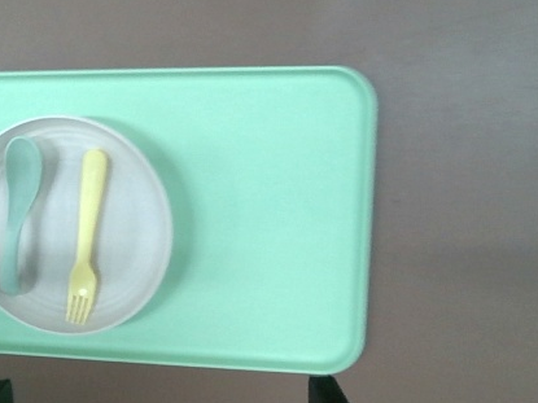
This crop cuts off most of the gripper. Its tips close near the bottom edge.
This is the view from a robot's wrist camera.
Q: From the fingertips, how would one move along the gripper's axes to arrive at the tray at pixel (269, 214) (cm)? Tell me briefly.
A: 7.8cm to the right, 1.8cm up and 27.6cm forward, gripper frame.
